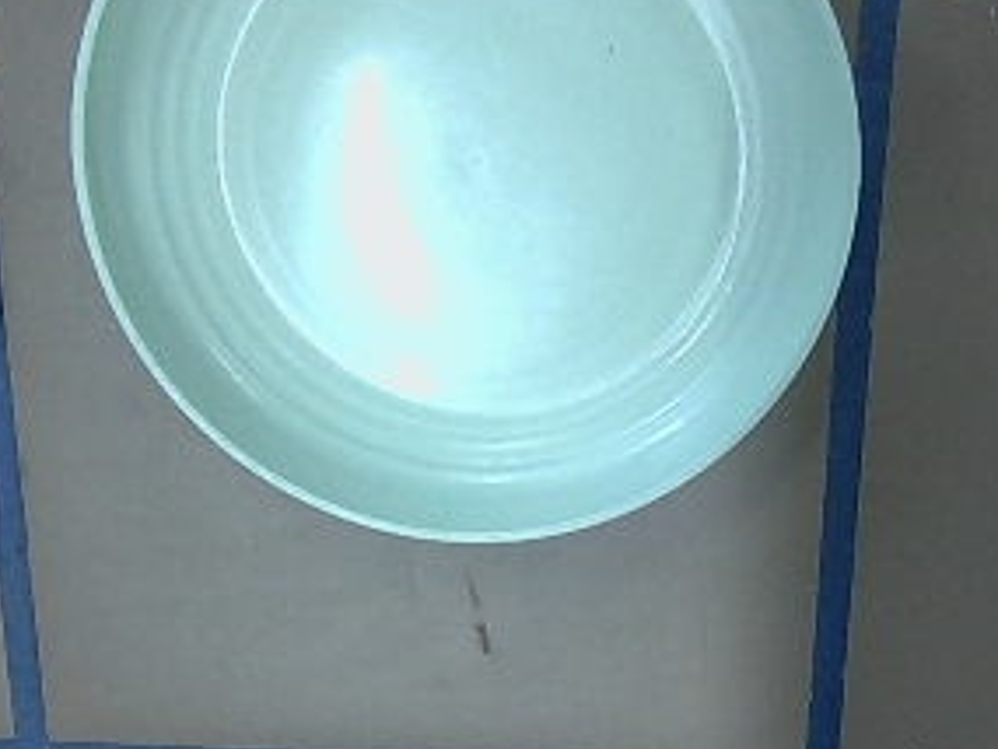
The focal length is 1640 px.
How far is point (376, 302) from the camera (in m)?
0.436
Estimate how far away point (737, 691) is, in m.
0.480
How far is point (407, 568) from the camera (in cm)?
47.1
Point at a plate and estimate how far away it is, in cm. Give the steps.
Location: (463, 99)
Edge pixels: (75, 145), (856, 145)
Span in the image = 856 - 75 = 781 px
True span ≈ 19.5 cm
Distance = focal length * true span / span in the image = 1640 * 19.5 / 781 = 40.9 cm
